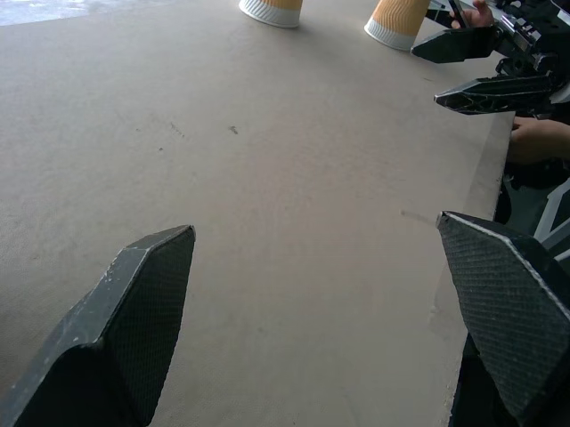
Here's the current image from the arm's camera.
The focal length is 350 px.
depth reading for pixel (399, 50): 45.3 centimeters
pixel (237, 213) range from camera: 18.3 centimeters
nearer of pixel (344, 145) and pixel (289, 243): pixel (289, 243)
